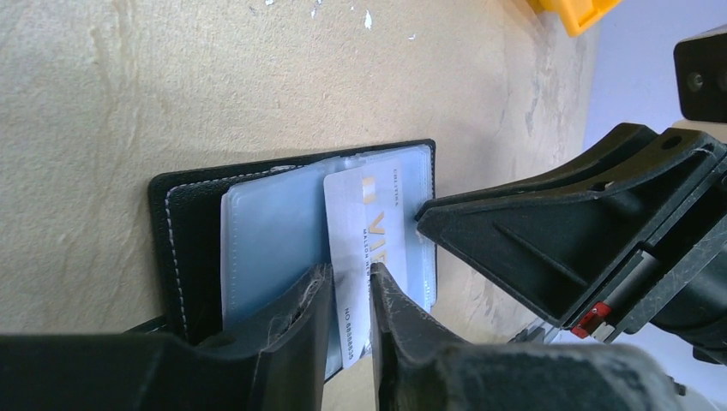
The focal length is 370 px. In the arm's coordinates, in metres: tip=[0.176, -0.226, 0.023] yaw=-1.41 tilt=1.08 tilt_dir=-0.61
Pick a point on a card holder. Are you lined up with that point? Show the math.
Card holder: pixel (185, 192)
Going straight down, the gripper lands at: (340, 268)
Error right in the picture ~ -0.058 m
Error up in the picture ~ 0.035 m
Picture right, in the arm's axes = (cos(yaw), sin(yaw)) = (cos(-1.41), sin(-1.41)) = (0.160, -0.987)
Picture up, in the arm's axes = (-sin(yaw), cos(yaw)) = (0.987, 0.160)
Move = error right * picture right + error up * picture up = -0.058 * (0.160, -0.987) + 0.035 * (0.987, 0.160) = (0.025, 0.063) m
Goal = tip + move = (0.176, -0.226) + (0.025, 0.063) = (0.201, -0.163) m
Length of the move = sqrt(0.025**2 + 0.063**2) = 0.068 m
Lined up (within 0.02 m)? 0.068 >= 0.02, so no
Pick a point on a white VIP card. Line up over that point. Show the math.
White VIP card: pixel (364, 201)
Going straight down, the gripper lands at: (340, 268)
Error right in the picture ~ 0.016 m
Error up in the picture ~ 0.026 m
Picture right, in the arm's axes = (cos(yaw), sin(yaw)) = (cos(-1.41), sin(-1.41)) = (0.160, -0.987)
Picture up, in the arm's axes = (-sin(yaw), cos(yaw)) = (0.987, 0.160)
Move = error right * picture right + error up * picture up = 0.016 * (0.160, -0.987) + 0.026 * (0.987, 0.160) = (0.028, -0.012) m
Goal = tip + move = (0.176, -0.226) + (0.028, -0.012) = (0.204, -0.238) m
Length of the move = sqrt(0.028**2 + (-0.012)**2) = 0.030 m
Lined up already (within 0.02 m)? 0.030 >= 0.02, so no
